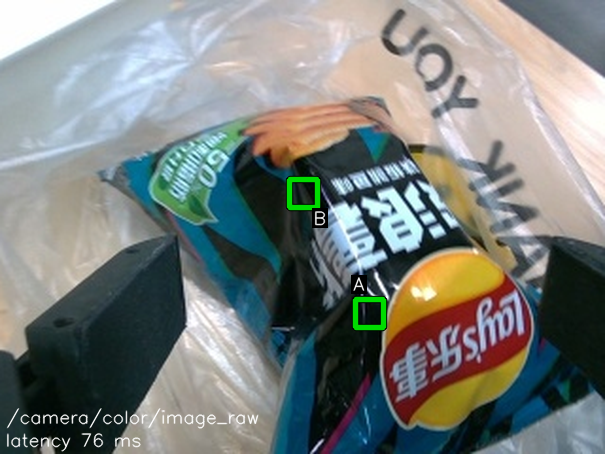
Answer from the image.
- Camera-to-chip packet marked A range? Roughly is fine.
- 12 centimetres
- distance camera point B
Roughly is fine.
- 14 centimetres
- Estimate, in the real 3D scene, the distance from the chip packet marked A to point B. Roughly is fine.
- 5 centimetres
